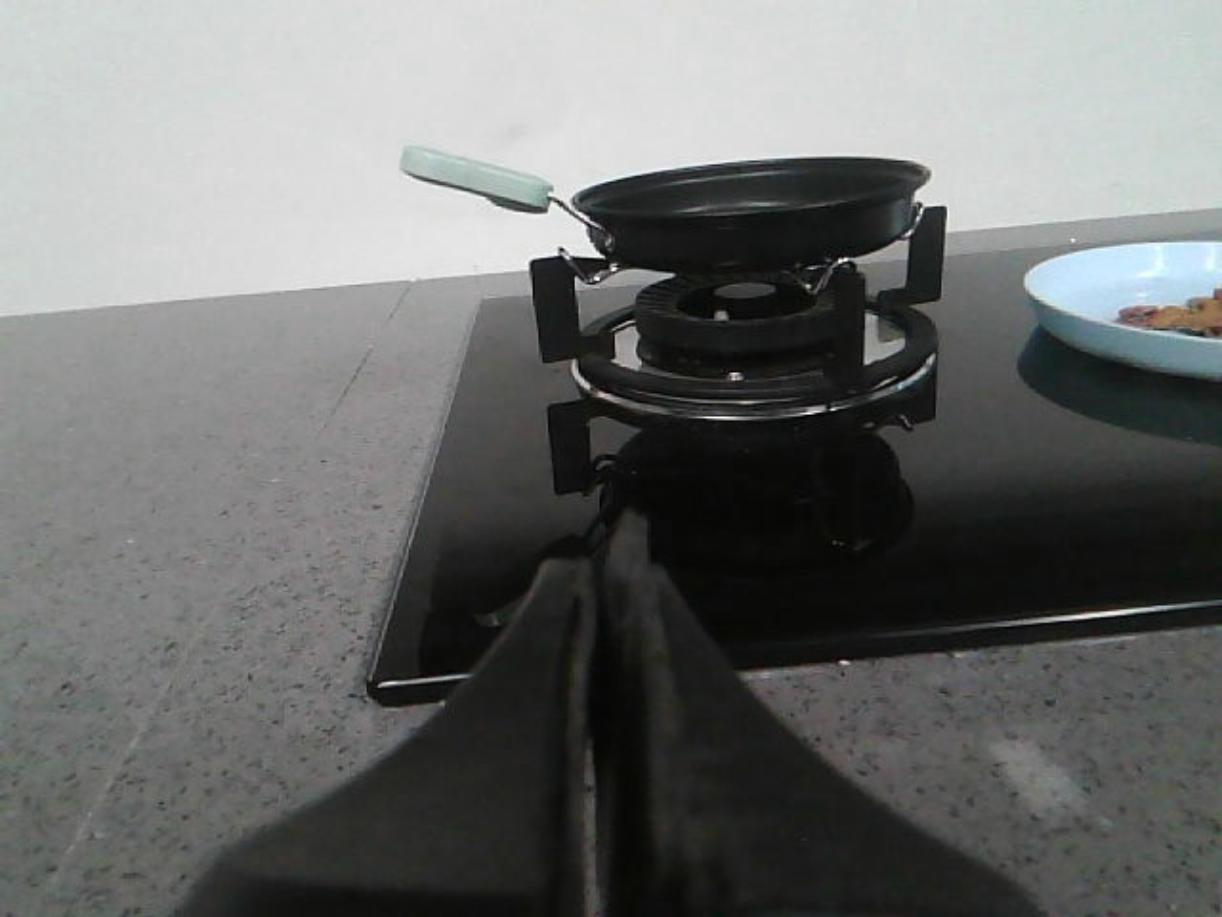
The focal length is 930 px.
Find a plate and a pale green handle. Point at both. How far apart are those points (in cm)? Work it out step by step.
Plate: at (1079, 291), depth ≈ 49.4 cm
Pale green handle: at (510, 190), depth ≈ 39.8 cm
Gap in the image plane ≈ 29.0 cm
Depth gap = 49.4 − 39.8 = 9.6 cm
Total distance = √(gap in the image plane² + depth gap²) = √(29.0² + 9.6²) = 30.5 cm
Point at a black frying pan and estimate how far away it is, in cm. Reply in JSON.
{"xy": [770, 214], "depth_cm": 36.6}
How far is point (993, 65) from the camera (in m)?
0.694
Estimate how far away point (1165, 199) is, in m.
0.742
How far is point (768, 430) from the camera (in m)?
0.385
